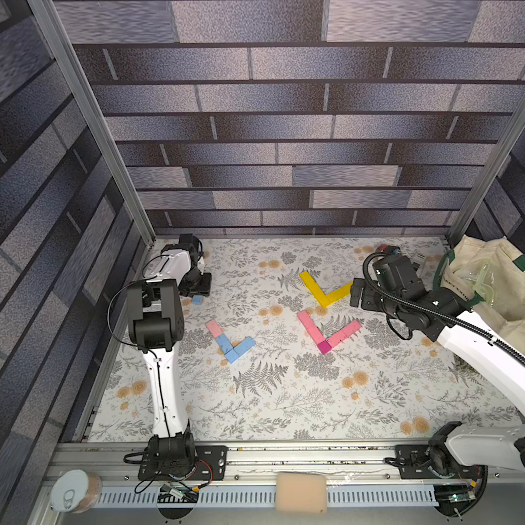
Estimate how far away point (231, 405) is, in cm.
84.4
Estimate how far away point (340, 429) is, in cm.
80.5
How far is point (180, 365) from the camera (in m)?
0.913
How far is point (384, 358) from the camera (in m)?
0.927
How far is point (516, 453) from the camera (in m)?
0.486
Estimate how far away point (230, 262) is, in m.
1.163
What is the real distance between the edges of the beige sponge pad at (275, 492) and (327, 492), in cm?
11.8
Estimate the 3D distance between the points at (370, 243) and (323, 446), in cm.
72.7
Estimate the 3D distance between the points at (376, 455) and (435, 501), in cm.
14.7
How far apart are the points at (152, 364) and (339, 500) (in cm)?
51.6
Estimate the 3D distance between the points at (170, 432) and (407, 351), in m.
0.670
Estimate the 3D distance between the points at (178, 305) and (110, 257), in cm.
51.0
